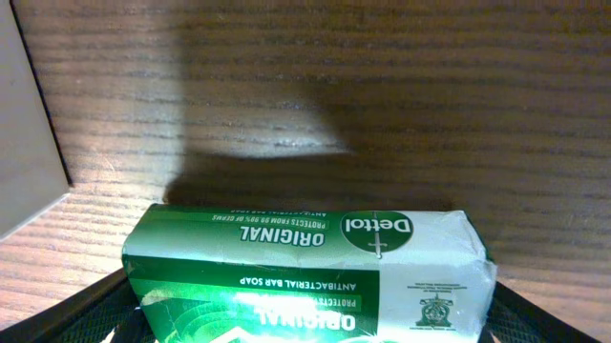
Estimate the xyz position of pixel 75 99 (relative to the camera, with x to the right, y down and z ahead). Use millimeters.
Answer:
(-62, -19, 84)

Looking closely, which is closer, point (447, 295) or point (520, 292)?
point (447, 295)

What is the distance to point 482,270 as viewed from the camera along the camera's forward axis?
0.216 feet

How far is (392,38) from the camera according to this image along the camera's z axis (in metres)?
0.069

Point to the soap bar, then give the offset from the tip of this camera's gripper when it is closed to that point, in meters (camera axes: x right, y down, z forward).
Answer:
[305,267], offset (0.001, -0.014, -0.028)

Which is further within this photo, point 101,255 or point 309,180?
point 101,255

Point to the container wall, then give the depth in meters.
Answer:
(28, 143), 0.082 meters

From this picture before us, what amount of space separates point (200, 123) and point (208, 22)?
2.6cm

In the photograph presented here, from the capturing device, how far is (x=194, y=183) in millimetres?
92

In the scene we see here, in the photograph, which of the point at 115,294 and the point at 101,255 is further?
the point at 101,255

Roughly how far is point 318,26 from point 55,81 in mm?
71

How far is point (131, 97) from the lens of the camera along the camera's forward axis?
0.082 metres

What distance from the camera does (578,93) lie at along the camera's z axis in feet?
0.229

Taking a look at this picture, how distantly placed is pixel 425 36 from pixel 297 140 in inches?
1.52

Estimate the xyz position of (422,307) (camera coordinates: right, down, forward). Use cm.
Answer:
(2.6, 3.0, 6.8)

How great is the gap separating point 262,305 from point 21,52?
8.7cm

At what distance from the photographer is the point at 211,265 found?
0.069 m

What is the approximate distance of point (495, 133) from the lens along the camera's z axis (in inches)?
2.98

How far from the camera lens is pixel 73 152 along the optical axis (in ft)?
0.302
